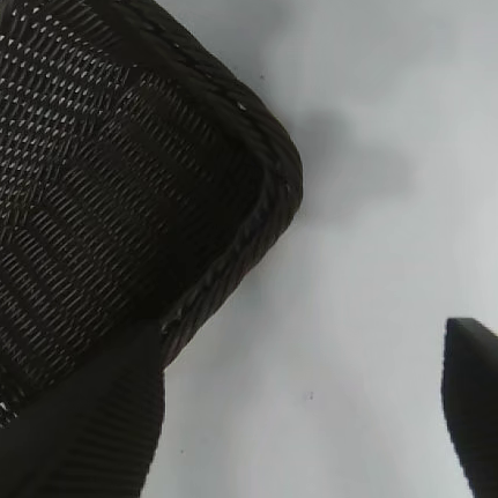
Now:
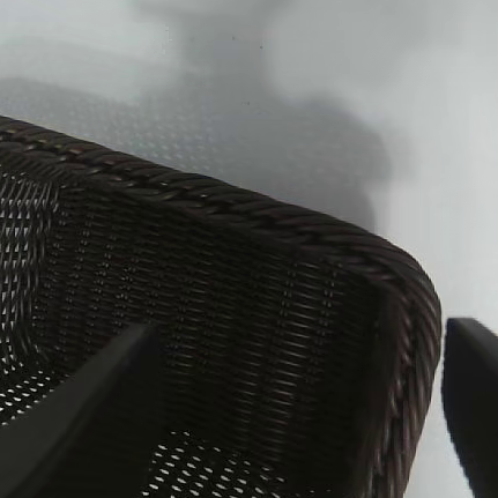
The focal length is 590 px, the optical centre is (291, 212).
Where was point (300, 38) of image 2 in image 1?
[299, 67]
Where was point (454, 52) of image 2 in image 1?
[449, 81]
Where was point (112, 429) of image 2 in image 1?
on the gripper
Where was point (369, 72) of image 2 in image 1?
[366, 100]
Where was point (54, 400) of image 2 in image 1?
on the gripper
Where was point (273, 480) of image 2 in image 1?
out of view
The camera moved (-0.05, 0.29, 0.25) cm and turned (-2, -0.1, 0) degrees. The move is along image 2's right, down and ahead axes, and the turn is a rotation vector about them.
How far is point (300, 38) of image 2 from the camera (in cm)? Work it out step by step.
In image 1: (299, 67)
Lens distortion: small
Corrected for the turn = (299, 67) rotated by (2, 0.1, 0) degrees = (300, 45)
Shift in y = 45 - 38 = 7 px, too small to triangulate
Depth ≈ 33.8 cm
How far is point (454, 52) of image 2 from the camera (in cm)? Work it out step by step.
In image 1: (449, 81)
Lens distortion: small
Corrected for the turn = (449, 81) rotated by (2, 0.1, 0) degrees = (451, 59)
Shift in y = 59 - 52 = 7 px, too small to triangulate
Depth ≈ 31.2 cm
